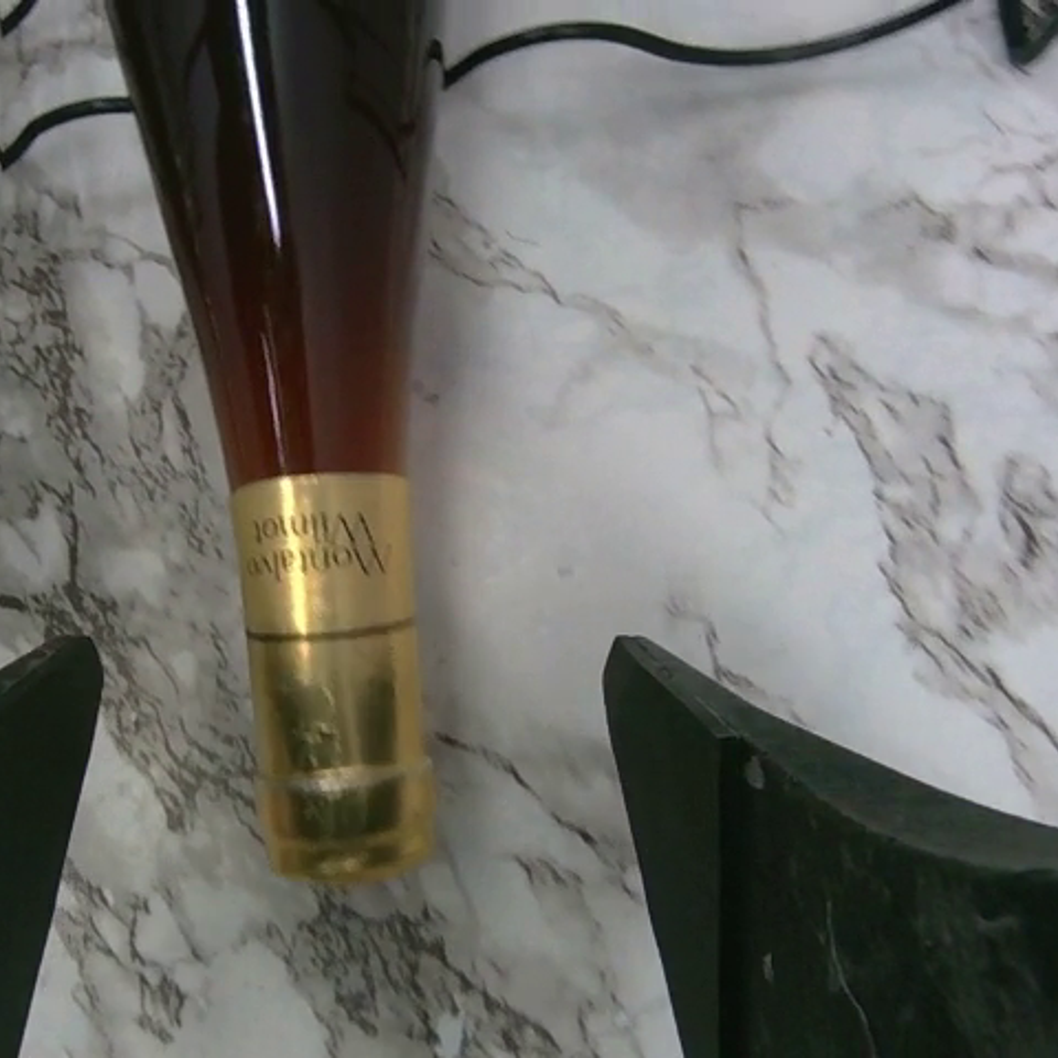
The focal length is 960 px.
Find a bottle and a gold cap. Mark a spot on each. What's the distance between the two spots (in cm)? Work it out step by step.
Bottle: at (283, 87), depth ≈ 15.0 cm
Gold cap: at (322, 523), depth ≈ 14.7 cm
Offset in the image plane ≈ 6.9 cm
Depth offset = 15.0 - 14.7 = 0.3 cm
Straight-line distance = √(offset in the image plane² + depth offset²) = √(6.9² + 0.3²) = 6.9 cm
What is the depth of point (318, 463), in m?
0.148
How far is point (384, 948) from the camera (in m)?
0.188
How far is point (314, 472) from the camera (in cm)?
14.8
